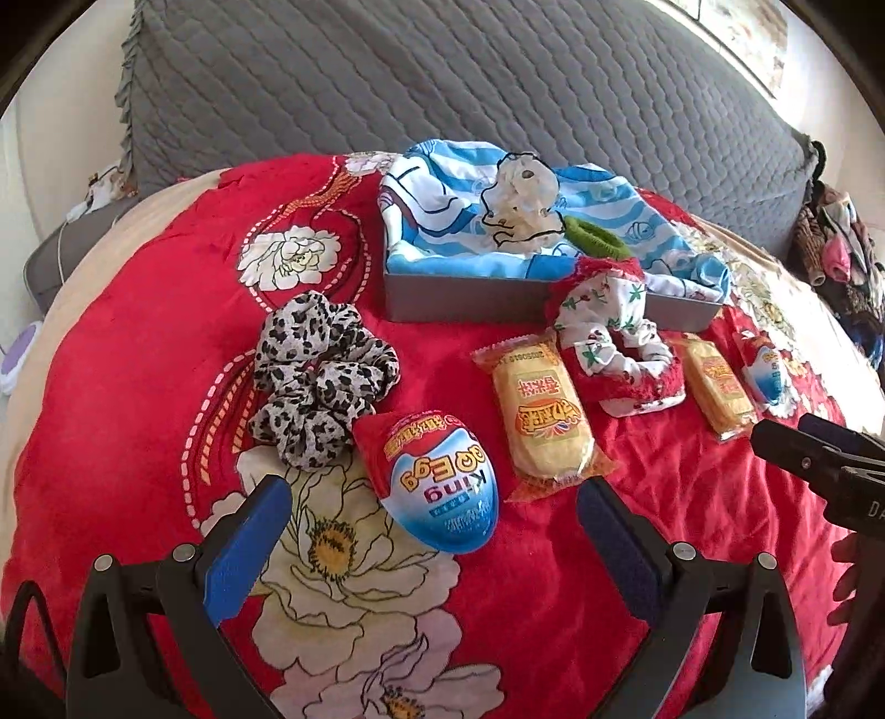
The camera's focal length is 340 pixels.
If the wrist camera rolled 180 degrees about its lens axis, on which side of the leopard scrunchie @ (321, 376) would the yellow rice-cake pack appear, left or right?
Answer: left
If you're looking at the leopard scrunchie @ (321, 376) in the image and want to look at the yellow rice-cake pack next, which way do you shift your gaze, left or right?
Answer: right
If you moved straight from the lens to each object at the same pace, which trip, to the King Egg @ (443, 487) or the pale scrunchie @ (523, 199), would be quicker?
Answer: the King Egg
